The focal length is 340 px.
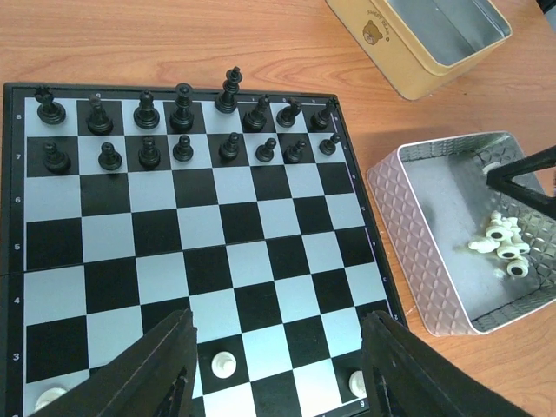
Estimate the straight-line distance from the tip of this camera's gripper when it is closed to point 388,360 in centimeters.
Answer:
3.0

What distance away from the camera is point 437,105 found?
42.2 cm

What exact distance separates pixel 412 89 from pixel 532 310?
25.6 cm

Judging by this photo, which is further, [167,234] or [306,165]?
[306,165]

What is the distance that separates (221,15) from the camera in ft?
1.170

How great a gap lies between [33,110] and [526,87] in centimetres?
62.4

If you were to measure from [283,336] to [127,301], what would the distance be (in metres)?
0.110

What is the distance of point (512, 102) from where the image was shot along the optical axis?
480 mm

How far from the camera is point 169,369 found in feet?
0.267

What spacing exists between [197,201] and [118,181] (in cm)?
5.8

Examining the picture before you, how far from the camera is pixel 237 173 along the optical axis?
27.8cm

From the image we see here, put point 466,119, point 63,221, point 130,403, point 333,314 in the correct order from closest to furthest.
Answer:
point 130,403, point 63,221, point 333,314, point 466,119

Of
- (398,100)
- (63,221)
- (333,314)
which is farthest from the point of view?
(398,100)

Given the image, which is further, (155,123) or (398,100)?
(398,100)

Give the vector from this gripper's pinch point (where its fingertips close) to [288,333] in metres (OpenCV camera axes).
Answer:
(0.009, 0.055, 0.151)

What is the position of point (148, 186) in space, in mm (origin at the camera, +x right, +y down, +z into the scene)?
(-93, -17, 251)

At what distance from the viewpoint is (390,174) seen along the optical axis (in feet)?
1.016

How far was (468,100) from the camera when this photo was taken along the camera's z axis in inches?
17.59

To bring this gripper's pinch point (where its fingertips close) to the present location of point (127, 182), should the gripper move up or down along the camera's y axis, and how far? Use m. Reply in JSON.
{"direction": "up", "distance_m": 0.054}

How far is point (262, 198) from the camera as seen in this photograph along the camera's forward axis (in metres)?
0.278

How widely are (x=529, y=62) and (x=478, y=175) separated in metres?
0.290

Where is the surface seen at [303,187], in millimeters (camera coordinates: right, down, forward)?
(24, -19, 295)

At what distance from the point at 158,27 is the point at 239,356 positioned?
0.998 ft

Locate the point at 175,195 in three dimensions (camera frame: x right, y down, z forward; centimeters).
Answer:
(-7.5, -1.1, 25.5)

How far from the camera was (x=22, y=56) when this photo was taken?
0.889ft

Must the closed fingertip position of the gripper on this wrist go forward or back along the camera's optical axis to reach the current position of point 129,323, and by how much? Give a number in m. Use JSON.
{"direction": "forward", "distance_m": 0.120}

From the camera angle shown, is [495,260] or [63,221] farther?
[495,260]
